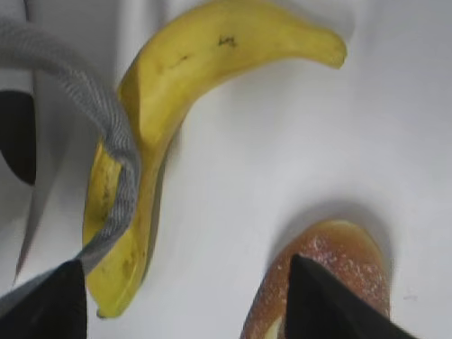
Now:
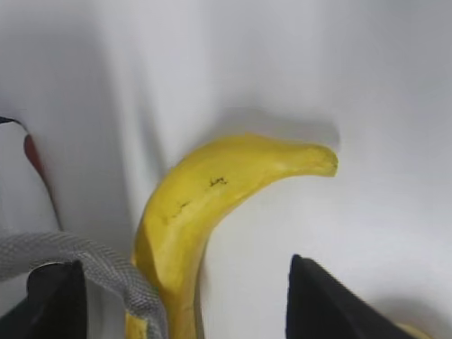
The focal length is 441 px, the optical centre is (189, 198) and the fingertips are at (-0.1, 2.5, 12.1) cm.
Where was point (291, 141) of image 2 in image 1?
[309, 20]
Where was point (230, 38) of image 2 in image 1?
out of view
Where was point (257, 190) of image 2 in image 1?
[262, 64]
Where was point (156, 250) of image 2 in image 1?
[143, 98]
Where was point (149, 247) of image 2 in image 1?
[137, 93]
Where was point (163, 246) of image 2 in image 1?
[151, 96]
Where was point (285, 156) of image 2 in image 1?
[301, 33]
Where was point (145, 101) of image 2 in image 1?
out of view
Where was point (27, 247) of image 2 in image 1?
[28, 41]
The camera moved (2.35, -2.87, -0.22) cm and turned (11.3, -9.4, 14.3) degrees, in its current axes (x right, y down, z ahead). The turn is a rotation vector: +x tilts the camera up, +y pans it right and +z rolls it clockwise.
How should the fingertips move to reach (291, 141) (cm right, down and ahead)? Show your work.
Match in image 1: (309, 20)
Lens distortion: small
With the camera's turn undone = (309, 20) rotated by (-11.3, 9.4, -14.3) degrees = (342, 76)
Disparity in y = 76 - 141 = -65 px
Pixels from centre = 76 - 198 = -122 px
Depth = (focal length × move down - pixels from centre × move ahead) / disparity = (441 × (-2.87) - (-122) × (-0.22)) / (-65) = (-1265.67 - 26.84) / (-65) = -1292.51 / (-65) = 19.9 cm
Right of the camera = (x - centre x) × depth / focal length = (291 - 189) × 19.9 / 441 = 4.6 cm
Down from the camera = (y - centre y) × depth / focal length = (141 - 198) × 19.9 / 441 = -2.6 cm
Offset = (right, down, depth) - fingertips = (4.6, -2.6, 19.9) - (-0.1, 2.5, 12.1) = (4.7, -5.1, 7.8) cm
Would closing now pinch that exact spot? no
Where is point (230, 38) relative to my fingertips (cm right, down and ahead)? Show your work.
Match in image 1: out of view, so can't triangulate
Depth ≈ 23.0 cm
Right of the camera = (x - centre x) × depth / focal length = (230 - 189) × 23.0 / 441 = 2.1 cm
Down from the camera = (y - centre y) × depth / focal length = (38 - 198) × 23.0 / 441 = -8.3 cm
Offset = (right, down, depth) - fingertips = (2.1, -8.3, 23.0) - (-0.1, 2.5, 12.1) = (2.2, -10.8, 10.9) cm
Would closing now pinch that exact spot? no
